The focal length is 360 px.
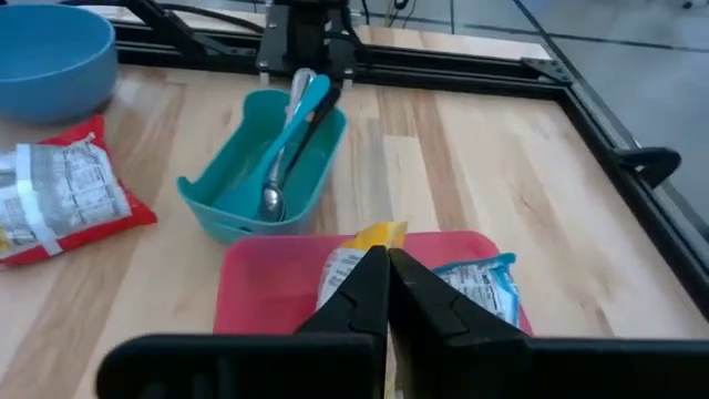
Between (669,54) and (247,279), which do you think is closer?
(247,279)

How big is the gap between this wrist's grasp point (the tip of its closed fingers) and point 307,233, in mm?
219

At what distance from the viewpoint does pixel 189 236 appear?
307mm

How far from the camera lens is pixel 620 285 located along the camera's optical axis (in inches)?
12.99

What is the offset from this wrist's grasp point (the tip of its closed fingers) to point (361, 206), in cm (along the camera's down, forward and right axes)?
(-1.3, 24.3, -0.3)

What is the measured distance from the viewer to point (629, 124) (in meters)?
2.237

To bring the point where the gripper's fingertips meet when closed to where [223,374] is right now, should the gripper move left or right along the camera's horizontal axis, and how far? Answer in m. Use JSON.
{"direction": "left", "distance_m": 0.023}

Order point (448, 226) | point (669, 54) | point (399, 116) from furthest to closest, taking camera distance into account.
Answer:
point (669, 54) > point (399, 116) > point (448, 226)

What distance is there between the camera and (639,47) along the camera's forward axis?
3.031 metres

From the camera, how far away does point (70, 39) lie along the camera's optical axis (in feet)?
1.331

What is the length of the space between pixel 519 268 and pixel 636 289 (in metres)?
0.110

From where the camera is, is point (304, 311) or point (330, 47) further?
point (330, 47)

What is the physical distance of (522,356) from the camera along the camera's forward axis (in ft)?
0.119

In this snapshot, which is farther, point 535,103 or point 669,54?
point 669,54

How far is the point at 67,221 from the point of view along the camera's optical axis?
0.889ft

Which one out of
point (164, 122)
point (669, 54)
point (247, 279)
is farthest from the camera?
point (669, 54)

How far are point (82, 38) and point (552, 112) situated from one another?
0.598m

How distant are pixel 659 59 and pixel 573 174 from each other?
3530 millimetres

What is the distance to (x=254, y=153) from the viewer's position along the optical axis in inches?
14.19

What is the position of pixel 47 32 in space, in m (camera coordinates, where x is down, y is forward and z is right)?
(-0.188, 0.401, -0.342)

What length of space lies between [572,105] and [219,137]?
46.9cm

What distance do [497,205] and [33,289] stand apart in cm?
40.5

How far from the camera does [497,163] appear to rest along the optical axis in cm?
42.0

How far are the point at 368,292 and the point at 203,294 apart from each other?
0.240 m

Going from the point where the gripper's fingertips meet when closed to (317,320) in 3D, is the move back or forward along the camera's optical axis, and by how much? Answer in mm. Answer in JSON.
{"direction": "back", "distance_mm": 46}

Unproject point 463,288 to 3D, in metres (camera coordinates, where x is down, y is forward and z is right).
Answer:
(0.053, 0.221, 0.067)

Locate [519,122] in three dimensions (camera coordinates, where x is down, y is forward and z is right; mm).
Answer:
(-105, 481, 220)
